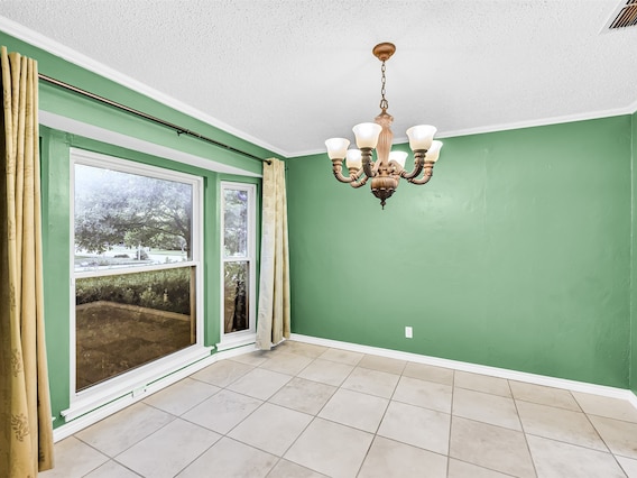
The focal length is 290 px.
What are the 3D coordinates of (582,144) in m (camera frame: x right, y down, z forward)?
(2.38, -0.85, 2.57)

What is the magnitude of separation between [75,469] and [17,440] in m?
0.51

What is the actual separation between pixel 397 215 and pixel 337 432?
7.12 feet

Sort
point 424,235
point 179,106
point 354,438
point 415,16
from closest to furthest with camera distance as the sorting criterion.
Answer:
1. point 415,16
2. point 354,438
3. point 179,106
4. point 424,235

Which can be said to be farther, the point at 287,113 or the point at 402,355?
the point at 402,355

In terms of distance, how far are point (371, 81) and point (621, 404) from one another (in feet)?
10.9

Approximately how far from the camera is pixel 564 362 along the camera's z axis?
2.65m

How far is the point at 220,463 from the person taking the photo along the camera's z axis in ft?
5.93

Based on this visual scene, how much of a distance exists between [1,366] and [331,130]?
2.88 m

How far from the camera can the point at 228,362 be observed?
3.25 metres

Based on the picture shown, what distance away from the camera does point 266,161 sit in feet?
11.3

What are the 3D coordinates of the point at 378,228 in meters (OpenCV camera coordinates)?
(0.70, -0.12, 3.40)

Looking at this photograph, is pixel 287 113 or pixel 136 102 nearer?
pixel 136 102

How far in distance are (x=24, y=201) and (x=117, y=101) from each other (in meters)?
0.94

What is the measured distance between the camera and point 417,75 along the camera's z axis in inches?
77.7

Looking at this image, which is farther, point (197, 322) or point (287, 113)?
point (197, 322)

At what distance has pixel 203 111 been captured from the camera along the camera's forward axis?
265cm

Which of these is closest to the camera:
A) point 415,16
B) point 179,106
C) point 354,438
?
point 415,16

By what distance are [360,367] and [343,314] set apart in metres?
0.67

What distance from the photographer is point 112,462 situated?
182cm

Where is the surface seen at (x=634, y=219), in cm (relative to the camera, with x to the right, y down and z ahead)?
(269, -16, 242)

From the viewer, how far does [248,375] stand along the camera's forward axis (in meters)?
2.95

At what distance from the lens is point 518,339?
2.79 m
